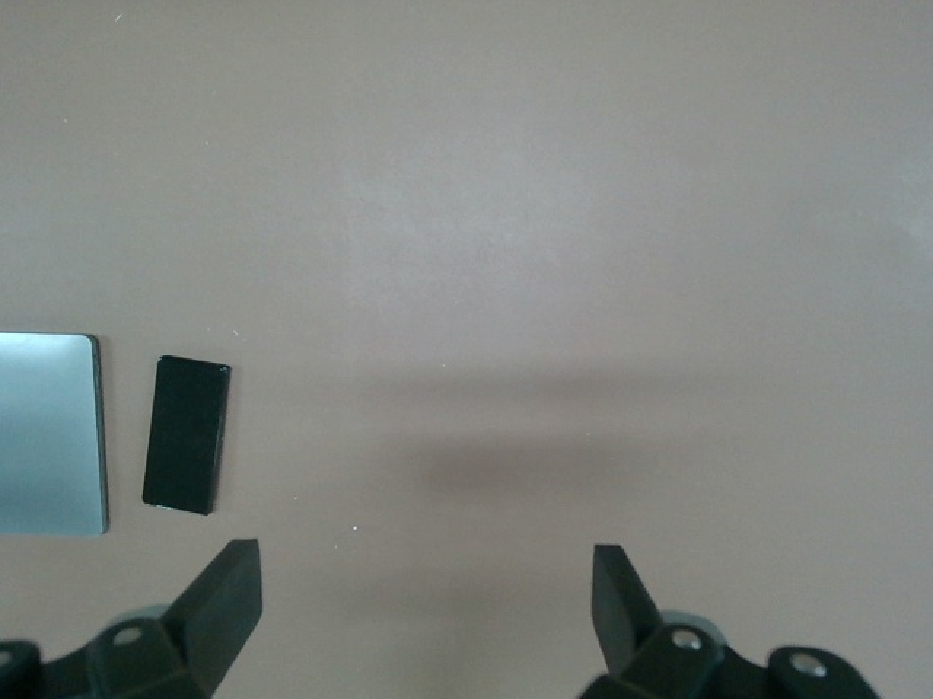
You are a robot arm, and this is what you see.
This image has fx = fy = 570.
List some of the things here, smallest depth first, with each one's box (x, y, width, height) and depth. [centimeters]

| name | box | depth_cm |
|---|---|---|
| black rectangular block | [143, 355, 87, 159] | 56.4 |
| silver laptop | [0, 333, 108, 203] | 58.1 |

